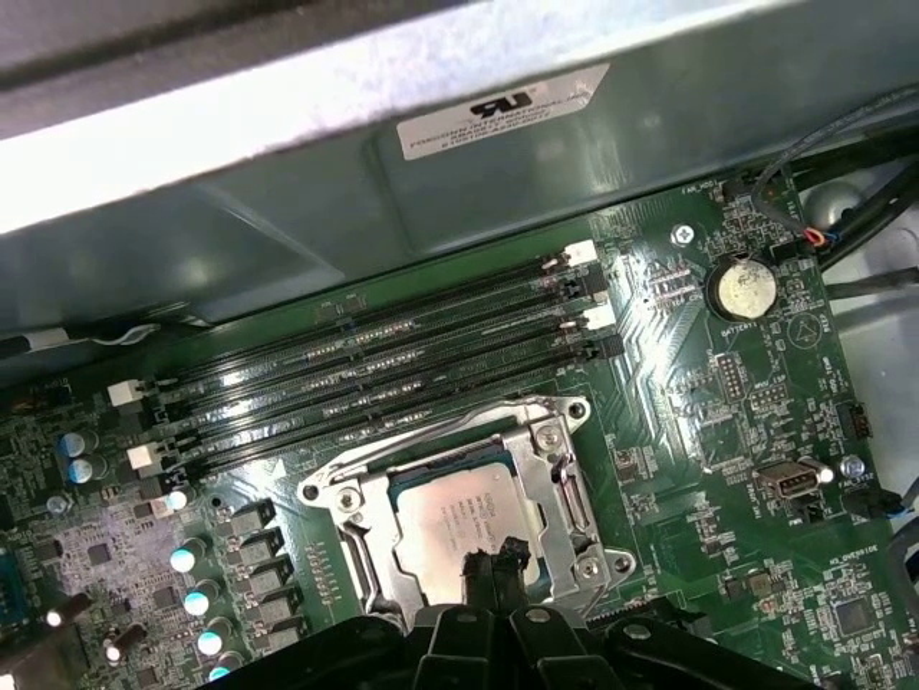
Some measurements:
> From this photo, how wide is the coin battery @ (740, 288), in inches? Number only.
0.9
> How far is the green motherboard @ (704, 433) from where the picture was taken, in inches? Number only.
7.8
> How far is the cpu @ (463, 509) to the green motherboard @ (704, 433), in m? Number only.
0.088
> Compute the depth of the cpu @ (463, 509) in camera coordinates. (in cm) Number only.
18.8
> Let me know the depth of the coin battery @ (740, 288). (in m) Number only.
0.191
